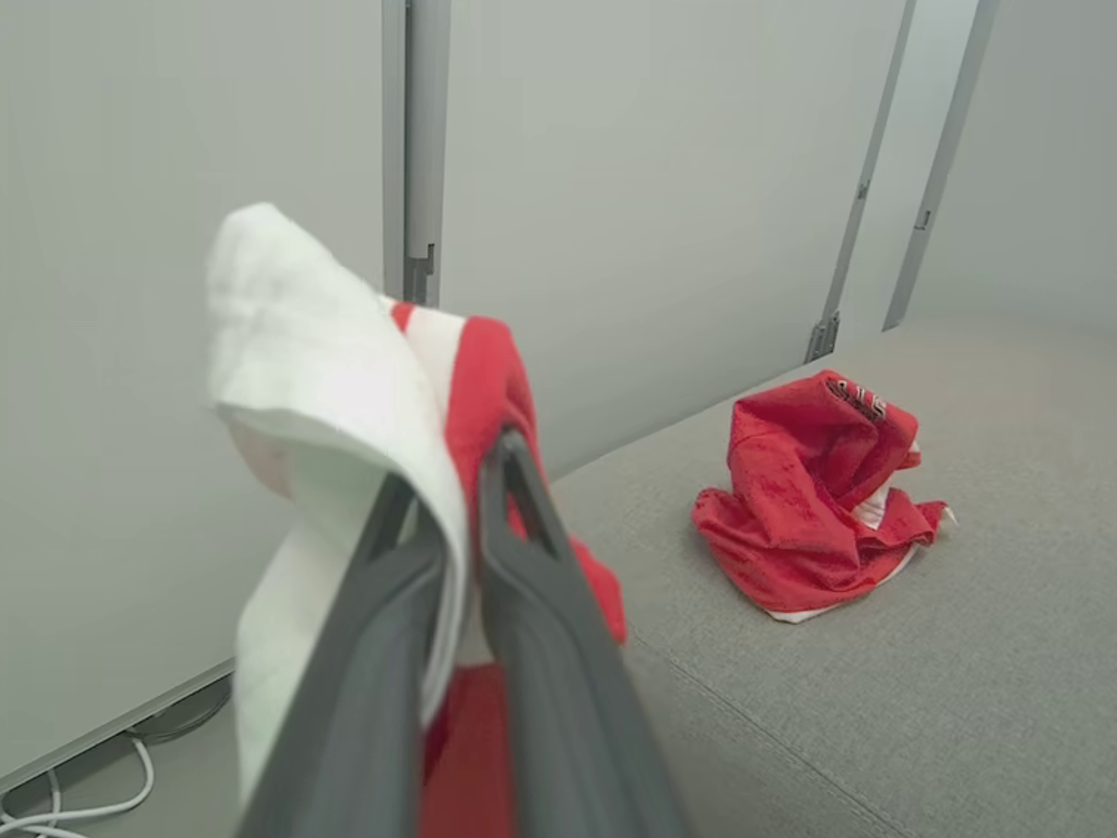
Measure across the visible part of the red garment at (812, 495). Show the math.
Real span ≈ 15.0 cm
Endpoints: (776, 388), (848, 599)
Apparent span = √((848 − 776)² + (599 − 388)²) = 223 px
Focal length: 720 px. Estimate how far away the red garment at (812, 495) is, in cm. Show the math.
Depth = focal length × real span / apparent span = 720 × 15.0 / 223 = 48.4 cm
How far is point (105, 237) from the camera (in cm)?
55.1
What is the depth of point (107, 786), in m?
0.728
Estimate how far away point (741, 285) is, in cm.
122.4
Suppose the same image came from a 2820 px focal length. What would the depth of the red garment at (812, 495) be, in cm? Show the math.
Depth = focal length × real span / apparent span = 2820 × 15.0 / 223 = 189.7 cm
